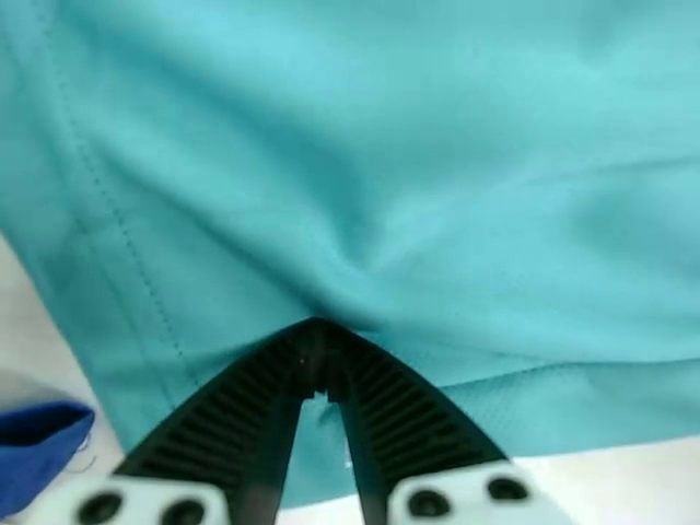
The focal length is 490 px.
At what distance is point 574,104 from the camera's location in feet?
0.356

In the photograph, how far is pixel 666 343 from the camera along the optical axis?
126mm

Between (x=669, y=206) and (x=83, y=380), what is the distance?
0.486 ft

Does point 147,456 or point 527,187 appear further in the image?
point 527,187

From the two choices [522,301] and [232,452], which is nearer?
[232,452]

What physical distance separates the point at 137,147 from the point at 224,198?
0.021m

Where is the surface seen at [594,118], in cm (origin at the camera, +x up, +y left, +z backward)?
(3.2, -5.4, -11.0)

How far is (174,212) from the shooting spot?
0.362 feet

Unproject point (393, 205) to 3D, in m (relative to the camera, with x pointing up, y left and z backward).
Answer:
(0.013, -0.010, -0.111)

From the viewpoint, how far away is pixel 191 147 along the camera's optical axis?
0.348 feet

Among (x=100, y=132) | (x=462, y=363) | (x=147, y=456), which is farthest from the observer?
(x=462, y=363)

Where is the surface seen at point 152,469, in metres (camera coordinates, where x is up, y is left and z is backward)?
(-0.033, 0.032, -0.080)

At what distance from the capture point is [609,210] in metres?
0.117

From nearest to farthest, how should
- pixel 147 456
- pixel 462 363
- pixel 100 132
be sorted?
pixel 147 456 → pixel 100 132 → pixel 462 363

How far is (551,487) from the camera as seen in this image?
14.0 cm

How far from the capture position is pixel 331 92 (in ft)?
0.338

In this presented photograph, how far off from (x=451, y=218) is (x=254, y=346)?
5.6 centimetres

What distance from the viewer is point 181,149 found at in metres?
0.106

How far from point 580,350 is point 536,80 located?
0.066m

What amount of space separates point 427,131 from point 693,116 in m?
0.061

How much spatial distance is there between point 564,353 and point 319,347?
0.062m

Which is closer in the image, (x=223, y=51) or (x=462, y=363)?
(x=223, y=51)

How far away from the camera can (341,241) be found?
0.114m
